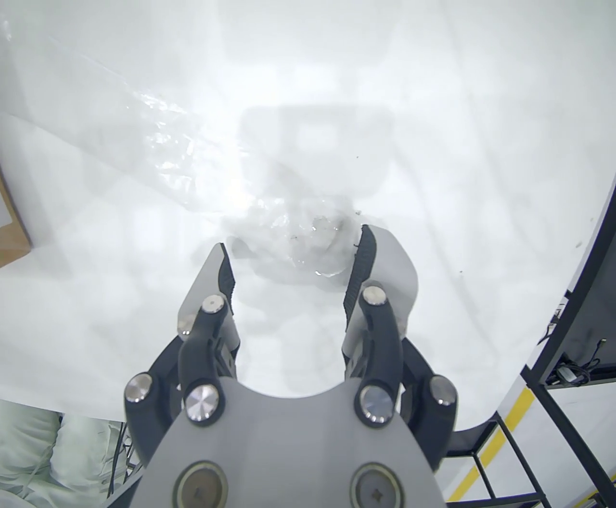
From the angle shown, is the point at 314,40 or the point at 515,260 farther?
the point at 515,260

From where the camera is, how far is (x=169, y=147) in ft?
0.359

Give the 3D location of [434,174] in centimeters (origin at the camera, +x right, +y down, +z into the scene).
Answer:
(6.4, -3.3, 10.6)

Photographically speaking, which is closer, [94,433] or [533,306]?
[533,306]

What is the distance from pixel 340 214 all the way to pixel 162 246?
0.105 m

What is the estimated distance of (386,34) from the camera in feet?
0.276

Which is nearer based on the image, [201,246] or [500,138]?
[500,138]

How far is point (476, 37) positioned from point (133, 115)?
5.99 inches

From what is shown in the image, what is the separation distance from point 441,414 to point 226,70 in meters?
0.146

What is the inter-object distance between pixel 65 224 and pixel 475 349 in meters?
0.285

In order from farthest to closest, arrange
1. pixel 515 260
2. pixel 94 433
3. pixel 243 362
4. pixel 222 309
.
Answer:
pixel 94 433
pixel 243 362
pixel 515 260
pixel 222 309

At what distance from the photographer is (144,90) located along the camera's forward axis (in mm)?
99

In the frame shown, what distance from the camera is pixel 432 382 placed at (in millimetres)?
70

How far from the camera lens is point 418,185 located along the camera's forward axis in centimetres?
10.9

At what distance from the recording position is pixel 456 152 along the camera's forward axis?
10.1 centimetres

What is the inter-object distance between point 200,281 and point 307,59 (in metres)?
0.103

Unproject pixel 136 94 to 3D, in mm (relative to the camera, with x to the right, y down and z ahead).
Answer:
(-74, -69, 99)

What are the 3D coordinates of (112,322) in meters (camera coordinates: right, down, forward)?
(-0.142, 0.059, 0.168)

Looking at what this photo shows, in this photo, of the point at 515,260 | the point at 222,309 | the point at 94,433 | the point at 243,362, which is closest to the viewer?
the point at 222,309

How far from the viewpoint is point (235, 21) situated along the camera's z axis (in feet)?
0.281

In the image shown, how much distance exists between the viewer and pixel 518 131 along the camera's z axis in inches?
3.72

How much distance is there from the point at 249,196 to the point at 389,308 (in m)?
0.084

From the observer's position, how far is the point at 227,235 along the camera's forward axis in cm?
12.9
